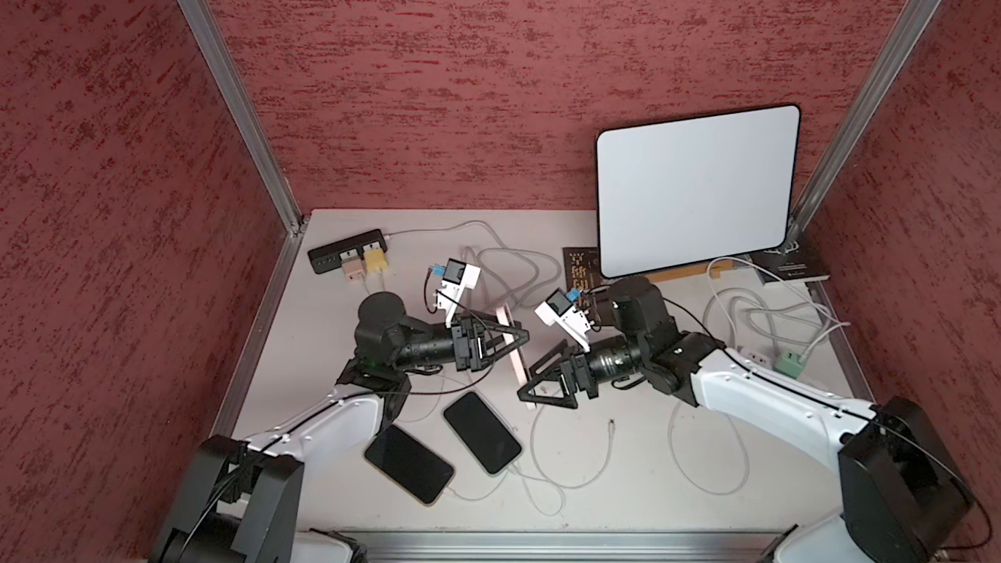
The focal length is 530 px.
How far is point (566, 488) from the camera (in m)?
0.85
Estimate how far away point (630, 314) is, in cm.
67.6
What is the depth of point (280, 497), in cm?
43.6
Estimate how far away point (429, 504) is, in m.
0.83
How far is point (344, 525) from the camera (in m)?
0.81
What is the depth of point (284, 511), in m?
0.44
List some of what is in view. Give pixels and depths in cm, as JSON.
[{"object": "green-cased phone", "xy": [483, 432], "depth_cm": 89.9}]
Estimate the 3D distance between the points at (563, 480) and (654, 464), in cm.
15.4
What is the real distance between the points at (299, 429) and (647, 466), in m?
0.58
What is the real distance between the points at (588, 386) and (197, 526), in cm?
43.9
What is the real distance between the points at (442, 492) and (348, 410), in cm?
32.8
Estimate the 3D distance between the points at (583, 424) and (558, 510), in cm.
15.0
